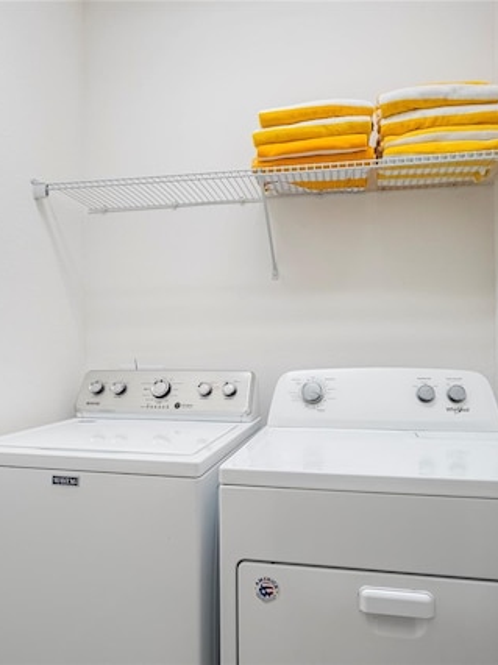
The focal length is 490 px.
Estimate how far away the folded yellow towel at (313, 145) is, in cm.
140.7
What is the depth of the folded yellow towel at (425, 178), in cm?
158.2
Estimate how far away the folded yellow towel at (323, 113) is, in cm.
141.3
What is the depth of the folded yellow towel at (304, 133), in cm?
140.4
